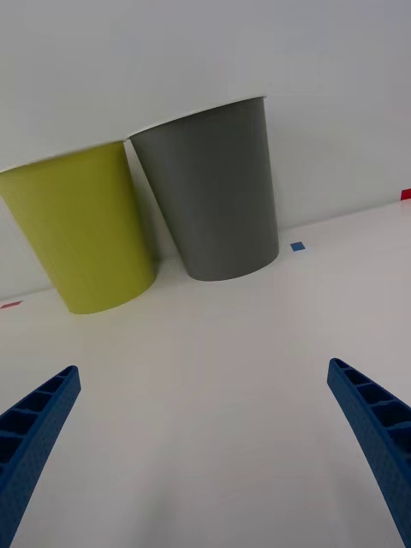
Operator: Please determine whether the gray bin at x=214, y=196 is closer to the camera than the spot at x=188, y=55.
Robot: yes
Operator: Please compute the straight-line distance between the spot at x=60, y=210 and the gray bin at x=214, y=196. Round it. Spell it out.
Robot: twenty-one centimetres
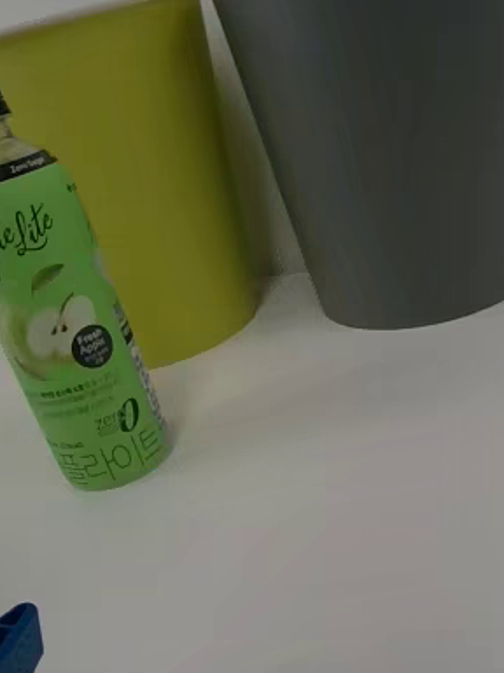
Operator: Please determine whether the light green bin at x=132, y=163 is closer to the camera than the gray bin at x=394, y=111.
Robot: no
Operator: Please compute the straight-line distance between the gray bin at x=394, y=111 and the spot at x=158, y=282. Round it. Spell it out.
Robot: twenty centimetres
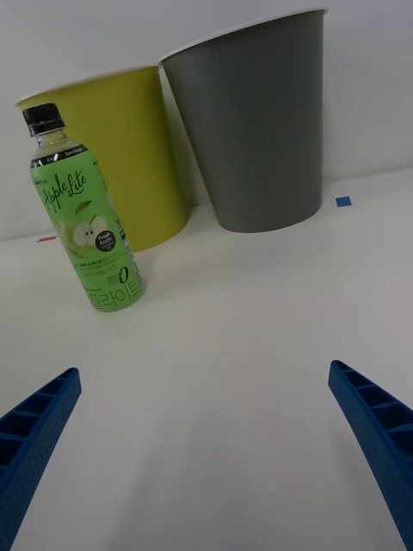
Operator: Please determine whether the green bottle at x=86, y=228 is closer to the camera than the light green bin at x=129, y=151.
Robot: yes
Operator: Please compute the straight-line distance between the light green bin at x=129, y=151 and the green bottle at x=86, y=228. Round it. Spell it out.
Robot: seventeen centimetres
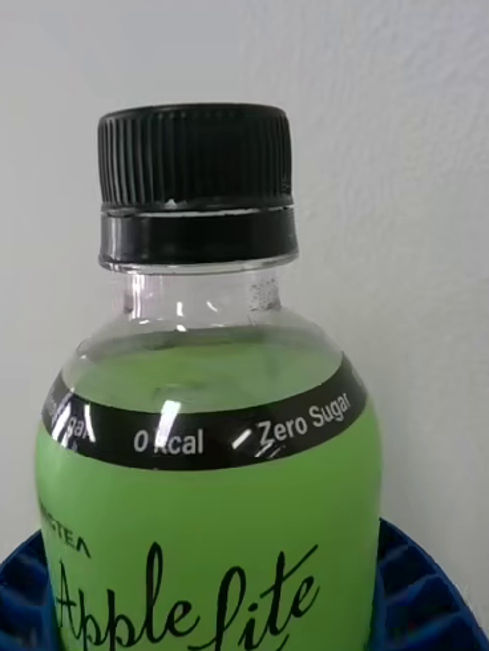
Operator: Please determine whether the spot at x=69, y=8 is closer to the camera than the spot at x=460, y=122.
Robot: no
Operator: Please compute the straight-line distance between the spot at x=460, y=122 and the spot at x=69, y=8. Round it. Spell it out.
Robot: twenty-one centimetres
